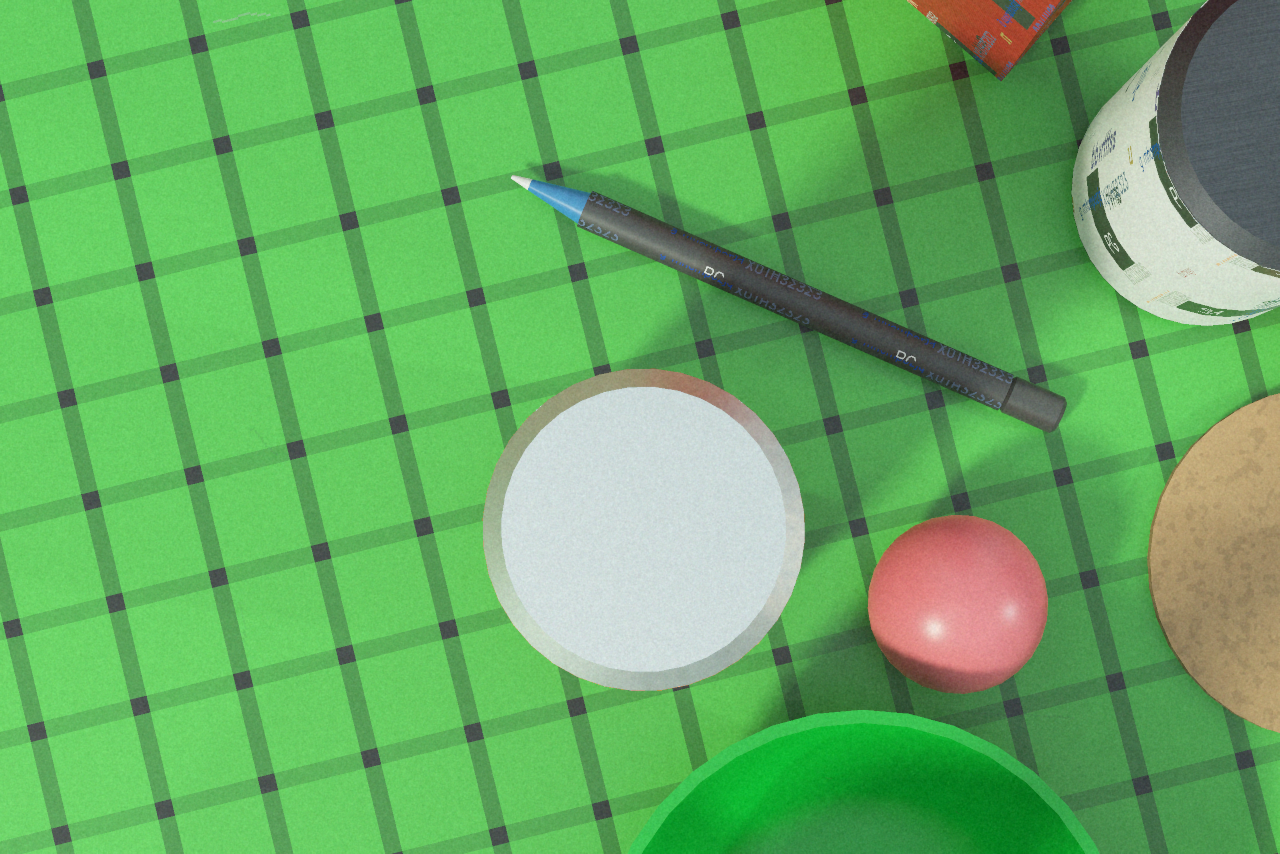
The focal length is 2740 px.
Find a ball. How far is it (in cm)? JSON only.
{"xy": [958, 604], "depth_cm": 63.5}
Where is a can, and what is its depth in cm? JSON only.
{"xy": [643, 529], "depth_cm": 55.7}
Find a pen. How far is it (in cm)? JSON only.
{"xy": [804, 304], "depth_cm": 67.2}
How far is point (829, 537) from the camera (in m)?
0.68
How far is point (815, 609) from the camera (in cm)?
67.7
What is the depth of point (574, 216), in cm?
67.5
